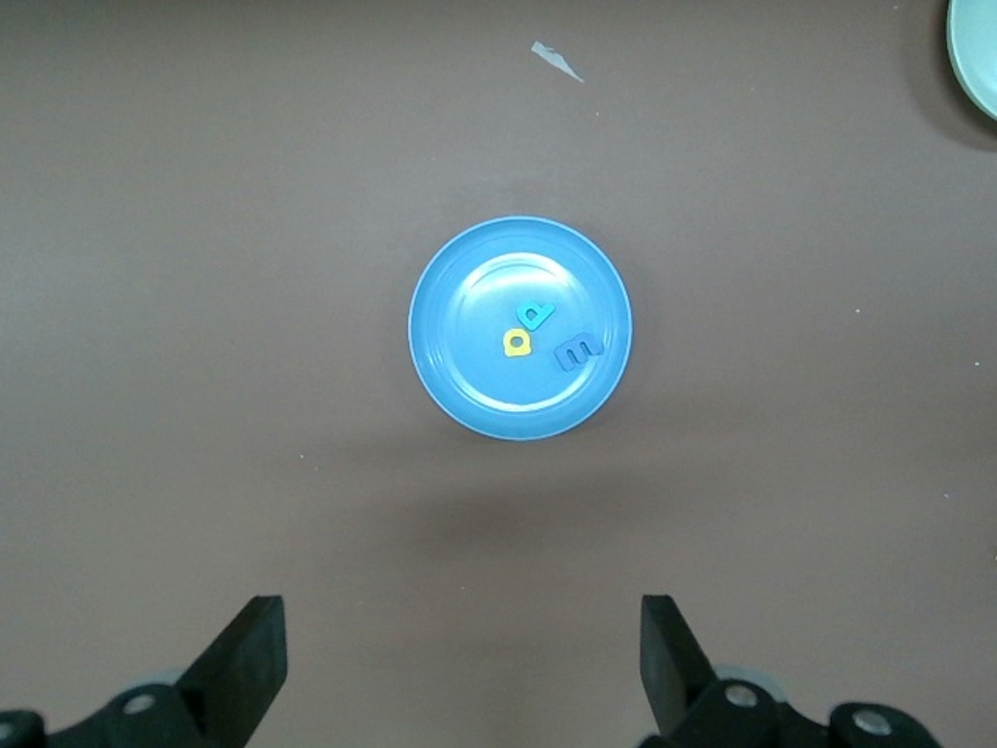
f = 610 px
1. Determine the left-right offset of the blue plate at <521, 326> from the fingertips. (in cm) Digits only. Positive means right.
+2.6
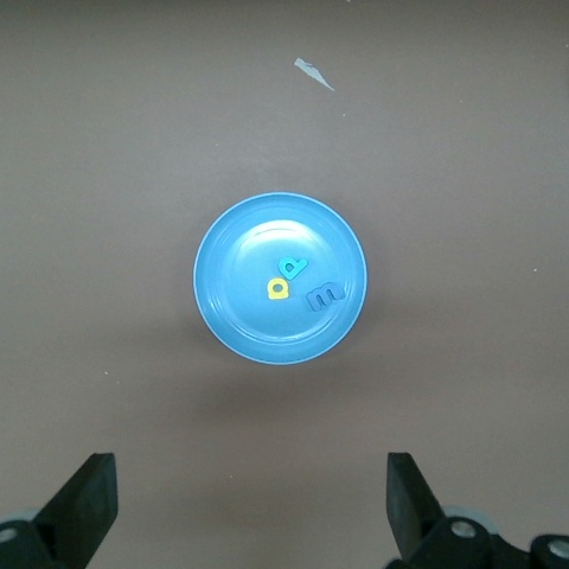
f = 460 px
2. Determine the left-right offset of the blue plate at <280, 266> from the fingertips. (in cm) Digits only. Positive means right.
+0.7
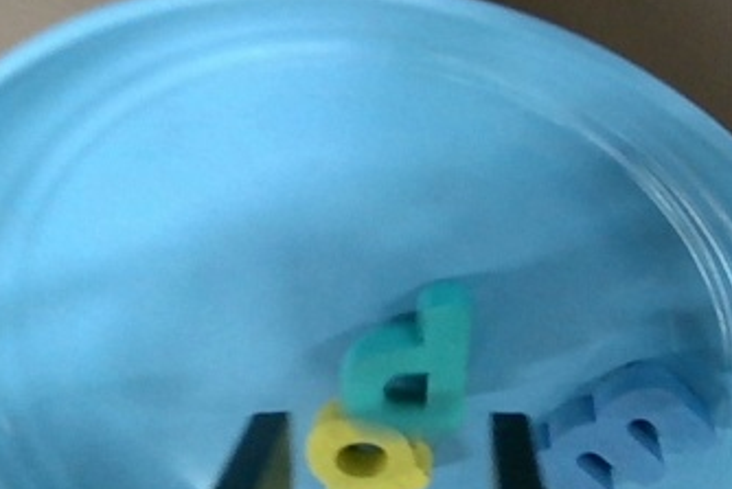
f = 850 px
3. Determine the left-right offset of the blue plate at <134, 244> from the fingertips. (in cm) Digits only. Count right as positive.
-5.1
